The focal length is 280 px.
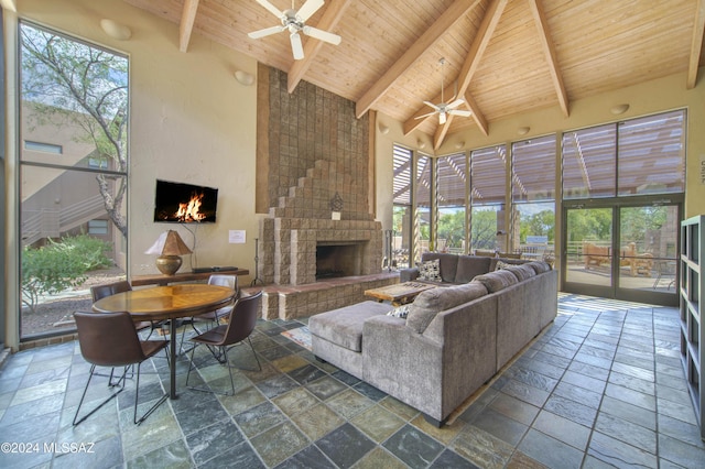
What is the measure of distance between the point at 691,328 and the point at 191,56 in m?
6.70

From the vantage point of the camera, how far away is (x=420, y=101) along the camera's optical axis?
281 inches

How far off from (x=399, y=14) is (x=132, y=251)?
556cm

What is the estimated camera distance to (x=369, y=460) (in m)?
1.67

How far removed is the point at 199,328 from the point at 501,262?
16.0 ft

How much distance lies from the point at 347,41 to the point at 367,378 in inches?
212

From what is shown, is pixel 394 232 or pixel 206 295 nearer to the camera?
pixel 206 295

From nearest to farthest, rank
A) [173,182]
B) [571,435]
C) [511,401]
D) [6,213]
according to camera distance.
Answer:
[571,435], [511,401], [6,213], [173,182]

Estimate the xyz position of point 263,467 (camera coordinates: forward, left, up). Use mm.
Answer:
(1623, 505, -1327)

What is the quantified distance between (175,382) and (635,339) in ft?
17.2

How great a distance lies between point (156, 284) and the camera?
3840 millimetres

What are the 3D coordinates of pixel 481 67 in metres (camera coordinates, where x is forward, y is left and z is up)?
(6.33, -2.88, 3.71)

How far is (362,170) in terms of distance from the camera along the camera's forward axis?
6.80 metres

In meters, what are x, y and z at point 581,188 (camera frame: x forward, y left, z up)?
(6.24, -5.00, 1.00)

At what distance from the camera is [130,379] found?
2.59 m

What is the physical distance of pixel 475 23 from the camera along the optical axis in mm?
5406

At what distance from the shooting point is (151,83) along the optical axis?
396 centimetres

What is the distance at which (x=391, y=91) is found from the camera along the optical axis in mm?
6656

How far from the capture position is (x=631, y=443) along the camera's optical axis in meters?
1.86

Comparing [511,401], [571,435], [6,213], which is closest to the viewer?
[571,435]

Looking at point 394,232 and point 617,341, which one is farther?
point 394,232

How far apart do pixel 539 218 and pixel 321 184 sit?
524 centimetres
